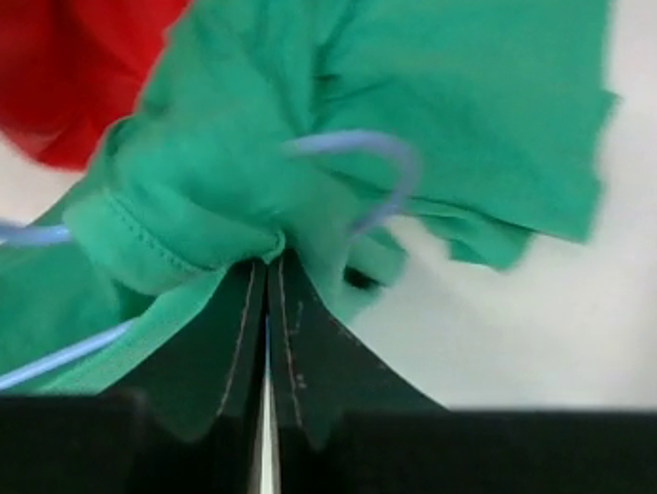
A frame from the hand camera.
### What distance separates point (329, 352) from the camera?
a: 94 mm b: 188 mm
a

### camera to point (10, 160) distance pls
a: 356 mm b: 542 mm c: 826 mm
b

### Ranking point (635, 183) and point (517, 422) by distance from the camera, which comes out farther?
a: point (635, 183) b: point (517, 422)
a

